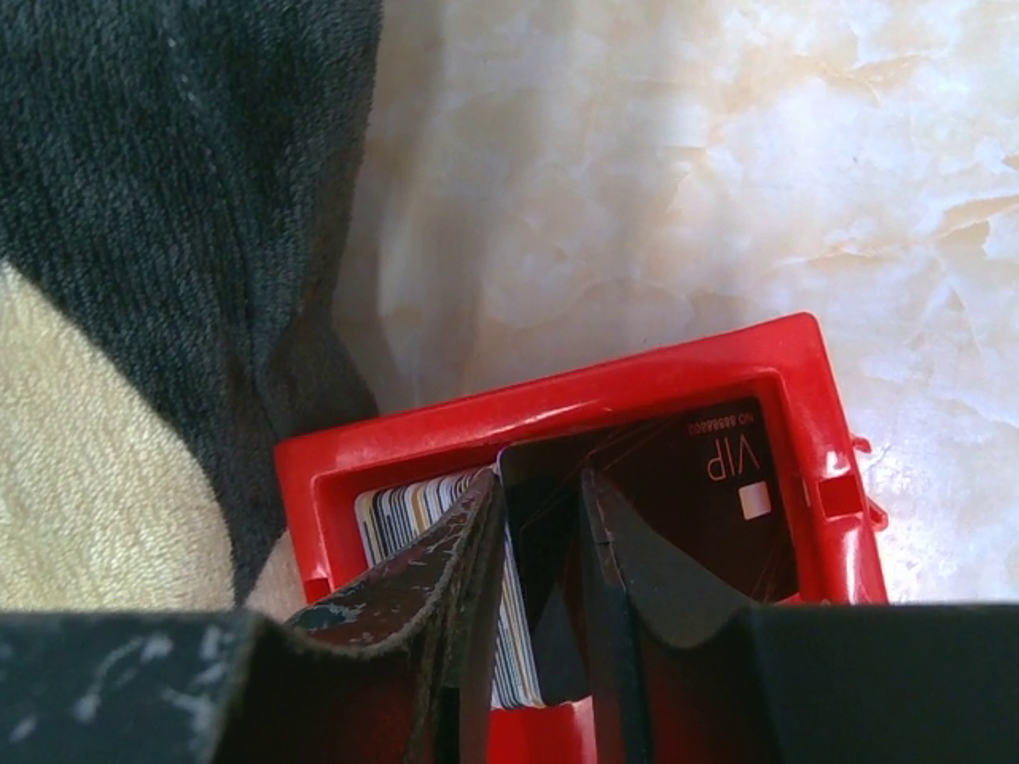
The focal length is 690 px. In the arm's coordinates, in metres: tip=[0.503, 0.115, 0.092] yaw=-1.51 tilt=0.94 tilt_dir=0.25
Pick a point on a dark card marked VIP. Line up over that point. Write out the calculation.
Dark card marked VIP: pixel (717, 478)
Where the gripper would land: (545, 481)
Offset right in the picture ~ 0.035 m
Offset up in the picture ~ 0.001 m
Picture right, in the arm's axes = (cos(yaw), sin(yaw)) = (cos(-1.51), sin(-1.51)) = (0.061, -0.998)
Picture up, in the arm's axes = (-sin(yaw), cos(yaw)) = (0.998, 0.061)
Move = offset right * picture right + offset up * picture up = 0.035 * (0.061, -0.998) + 0.001 * (0.998, 0.061) = (0.003, -0.035) m
Target = tip + move = (0.503, 0.115) + (0.003, -0.035) = (0.506, 0.080) m
Length of the move = sqrt(0.003**2 + (-0.035)**2) = 0.035 m
Already lined up (within 0.02 m)? 0.035 >= 0.02, so no
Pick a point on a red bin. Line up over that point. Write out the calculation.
Red bin: pixel (556, 398)
Where the gripper would land: (545, 481)
Offset right in the picture ~ 0.003 m
Offset up in the picture ~ 0.018 m
Picture right, in the arm's axes = (cos(yaw), sin(yaw)) = (cos(-1.51), sin(-1.51)) = (0.061, -0.998)
Picture up, in the arm's axes = (-sin(yaw), cos(yaw)) = (0.998, 0.061)
Move = offset right * picture right + offset up * picture up = 0.003 * (0.061, -0.998) + 0.018 * (0.998, 0.061) = (0.018, -0.002) m
Target = tip + move = (0.503, 0.115) + (0.018, -0.002) = (0.521, 0.113) m
Length of the move = sqrt(0.018**2 + (-0.002)**2) = 0.018 m
Already lined up (within 0.02 m)? 0.018 < 0.02, so yes
